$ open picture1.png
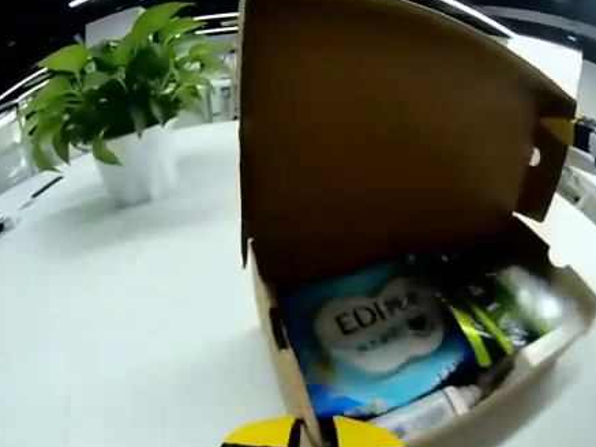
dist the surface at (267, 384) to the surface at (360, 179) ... 168 mm.
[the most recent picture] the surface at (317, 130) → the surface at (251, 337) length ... 176 mm.
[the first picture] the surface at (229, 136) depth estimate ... 757 mm.
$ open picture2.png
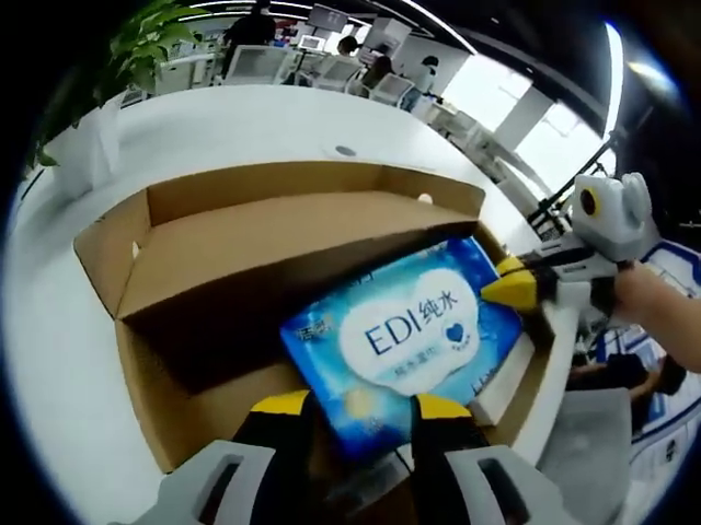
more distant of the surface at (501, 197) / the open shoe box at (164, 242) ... The surface at (501, 197).
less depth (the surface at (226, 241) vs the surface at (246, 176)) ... The surface at (226, 241).
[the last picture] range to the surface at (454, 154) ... 708 mm.
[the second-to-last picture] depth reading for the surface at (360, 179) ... 198 mm.
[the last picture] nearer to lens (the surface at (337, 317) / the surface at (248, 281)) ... The surface at (248, 281).
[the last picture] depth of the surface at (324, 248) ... 114 mm.
